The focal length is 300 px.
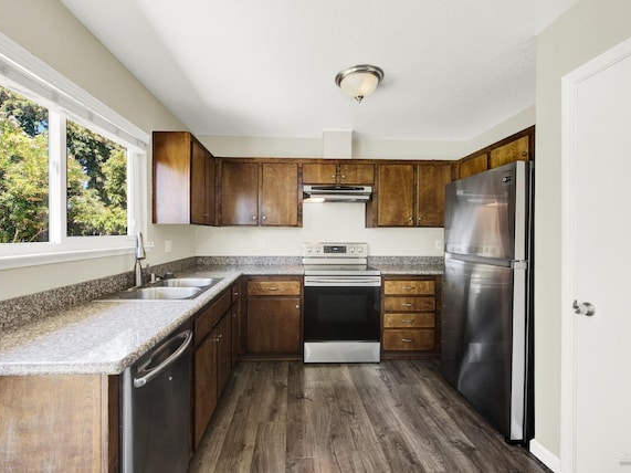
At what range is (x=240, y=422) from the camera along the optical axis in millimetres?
2004

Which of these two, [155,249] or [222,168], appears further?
[222,168]

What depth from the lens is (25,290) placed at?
1.24 metres

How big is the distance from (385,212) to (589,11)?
2.11 meters

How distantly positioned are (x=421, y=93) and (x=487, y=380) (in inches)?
86.5

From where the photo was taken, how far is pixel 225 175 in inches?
127

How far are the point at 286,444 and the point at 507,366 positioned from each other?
1.44 meters

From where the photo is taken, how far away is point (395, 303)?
3.02 meters

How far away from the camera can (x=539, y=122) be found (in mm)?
1737

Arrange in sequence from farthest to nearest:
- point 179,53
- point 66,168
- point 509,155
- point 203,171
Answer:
point 203,171 > point 509,155 > point 179,53 > point 66,168

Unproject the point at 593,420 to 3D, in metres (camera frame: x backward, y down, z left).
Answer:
(-1.45, 0.87, -1.31)

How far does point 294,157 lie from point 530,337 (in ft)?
8.97

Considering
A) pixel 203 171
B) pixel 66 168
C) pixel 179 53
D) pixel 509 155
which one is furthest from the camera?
pixel 203 171

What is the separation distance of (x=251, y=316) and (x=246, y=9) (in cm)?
245

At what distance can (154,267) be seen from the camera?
239cm

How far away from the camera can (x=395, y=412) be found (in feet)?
7.13

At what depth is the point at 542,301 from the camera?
1.72 meters

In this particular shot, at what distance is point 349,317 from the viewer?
9.71 feet

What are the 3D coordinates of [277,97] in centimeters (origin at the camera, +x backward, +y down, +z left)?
(-249, -117, 32)

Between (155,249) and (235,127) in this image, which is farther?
(235,127)

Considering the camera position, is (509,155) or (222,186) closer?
(509,155)

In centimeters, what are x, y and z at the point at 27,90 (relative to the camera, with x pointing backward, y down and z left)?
(-123, -63, 124)

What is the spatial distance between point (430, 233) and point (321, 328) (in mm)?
1790
